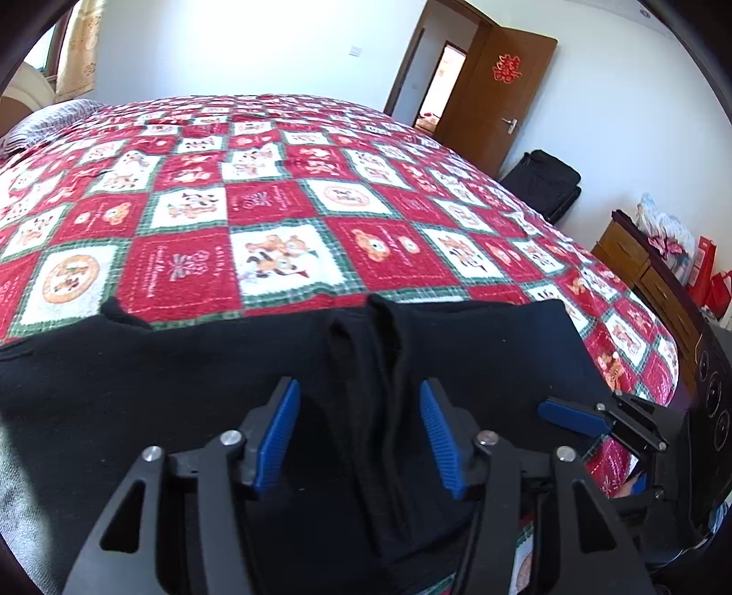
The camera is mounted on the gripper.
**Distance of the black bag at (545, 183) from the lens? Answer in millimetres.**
About 1650 mm

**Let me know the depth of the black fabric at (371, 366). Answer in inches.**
About 5.0 in

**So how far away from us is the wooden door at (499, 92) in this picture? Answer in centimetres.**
About 171.3 cm

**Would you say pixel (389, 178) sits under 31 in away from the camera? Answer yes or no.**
Yes

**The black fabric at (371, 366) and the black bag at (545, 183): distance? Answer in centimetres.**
About 234.4 cm

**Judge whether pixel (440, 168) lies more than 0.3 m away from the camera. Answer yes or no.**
Yes

